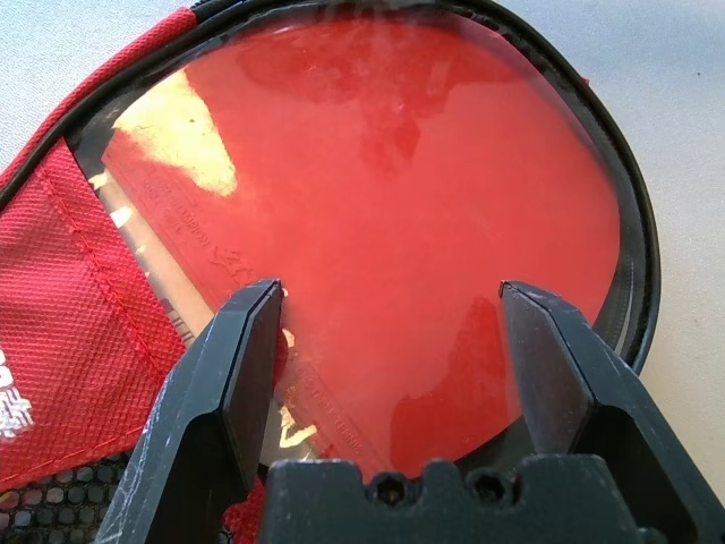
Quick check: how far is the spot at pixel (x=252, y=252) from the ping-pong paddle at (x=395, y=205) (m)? 0.04m
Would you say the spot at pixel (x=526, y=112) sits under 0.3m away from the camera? Yes
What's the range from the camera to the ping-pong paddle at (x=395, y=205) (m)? 0.13m
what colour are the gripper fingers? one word Black
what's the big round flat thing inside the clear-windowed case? a ping-pong paddle
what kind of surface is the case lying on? It's on a plain, pale grey surface.
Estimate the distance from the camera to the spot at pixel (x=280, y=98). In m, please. 0.14m
